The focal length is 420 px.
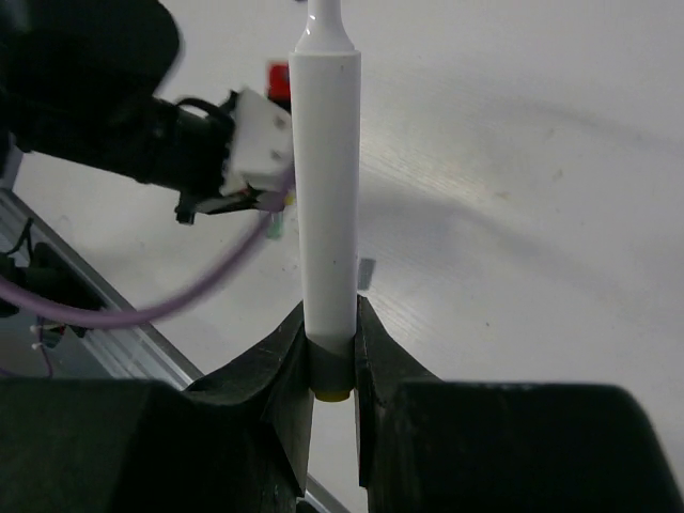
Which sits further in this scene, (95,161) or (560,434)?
(95,161)

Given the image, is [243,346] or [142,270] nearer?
[243,346]

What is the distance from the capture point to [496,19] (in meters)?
0.374

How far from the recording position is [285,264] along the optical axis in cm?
46.8

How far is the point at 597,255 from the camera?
327 millimetres

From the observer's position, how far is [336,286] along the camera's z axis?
101 millimetres

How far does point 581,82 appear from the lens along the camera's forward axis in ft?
1.111

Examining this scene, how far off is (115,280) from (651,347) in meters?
0.645

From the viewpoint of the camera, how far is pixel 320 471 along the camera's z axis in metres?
0.434

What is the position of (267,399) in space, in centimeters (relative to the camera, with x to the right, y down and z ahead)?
(-1.3, 2.3, 6.7)

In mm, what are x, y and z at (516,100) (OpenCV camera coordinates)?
(145, -133, 362)

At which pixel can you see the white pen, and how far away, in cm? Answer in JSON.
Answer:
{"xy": [326, 171], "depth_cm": 8.6}

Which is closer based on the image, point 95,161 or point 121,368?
point 95,161

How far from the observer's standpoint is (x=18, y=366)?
0.721 meters

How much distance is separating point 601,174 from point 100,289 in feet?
2.132

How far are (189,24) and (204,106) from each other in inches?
14.18

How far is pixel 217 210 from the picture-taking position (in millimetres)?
335

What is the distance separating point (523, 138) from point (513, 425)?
1.216 feet
